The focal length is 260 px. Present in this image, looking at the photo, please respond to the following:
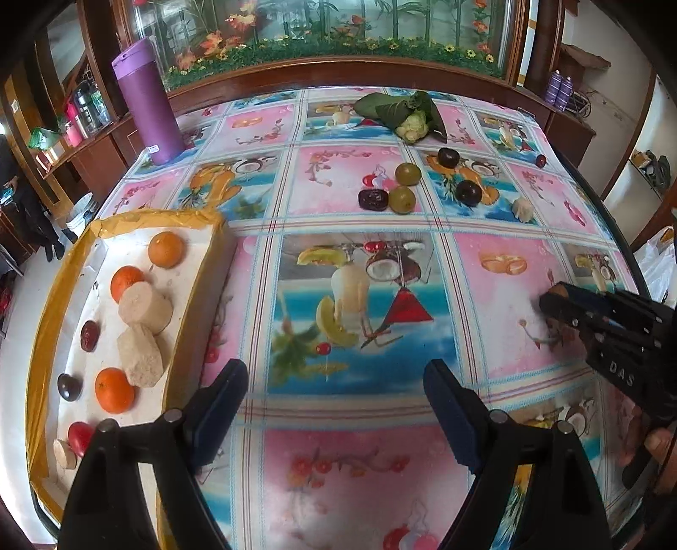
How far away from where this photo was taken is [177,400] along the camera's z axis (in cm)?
11.7

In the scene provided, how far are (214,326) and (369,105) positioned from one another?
0.349 meters

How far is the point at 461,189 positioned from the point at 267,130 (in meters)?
0.287

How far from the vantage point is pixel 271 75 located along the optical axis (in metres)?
0.807

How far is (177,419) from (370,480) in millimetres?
111

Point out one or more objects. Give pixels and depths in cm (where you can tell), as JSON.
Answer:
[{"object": "purple bottle", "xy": [146, 102]}, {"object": "yellow-rimmed tray", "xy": [198, 296], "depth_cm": 14.5}, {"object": "red date", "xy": [89, 336]}]

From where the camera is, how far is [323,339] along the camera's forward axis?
165mm

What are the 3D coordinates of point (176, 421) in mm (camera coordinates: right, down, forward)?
(-51, 41, 64)

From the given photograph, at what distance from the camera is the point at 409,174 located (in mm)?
223

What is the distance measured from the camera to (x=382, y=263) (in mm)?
191

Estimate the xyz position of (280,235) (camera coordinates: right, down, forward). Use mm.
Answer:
(-45, -47, 209)

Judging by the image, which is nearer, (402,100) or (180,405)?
(180,405)

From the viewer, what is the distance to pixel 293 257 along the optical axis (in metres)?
0.197

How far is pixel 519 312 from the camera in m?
0.166

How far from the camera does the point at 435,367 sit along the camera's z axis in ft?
0.327

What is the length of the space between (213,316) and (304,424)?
9.6 cm

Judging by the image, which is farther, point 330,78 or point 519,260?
point 330,78

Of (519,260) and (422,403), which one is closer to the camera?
(422,403)
